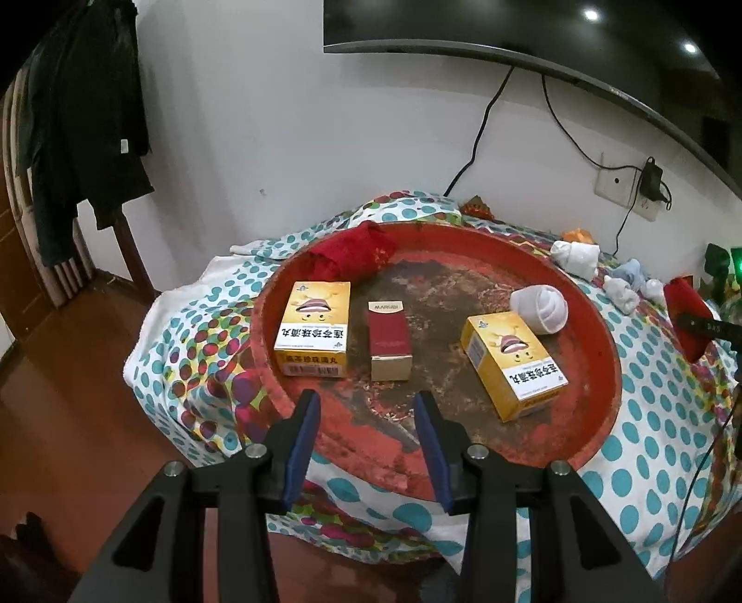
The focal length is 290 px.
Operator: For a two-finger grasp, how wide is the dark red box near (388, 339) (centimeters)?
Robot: 2.9 cm.
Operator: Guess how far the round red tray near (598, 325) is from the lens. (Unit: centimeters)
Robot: 20.9 cm.
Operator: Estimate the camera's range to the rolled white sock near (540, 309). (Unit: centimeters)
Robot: 22.2 cm.
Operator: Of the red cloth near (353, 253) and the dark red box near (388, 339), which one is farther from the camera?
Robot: The red cloth.
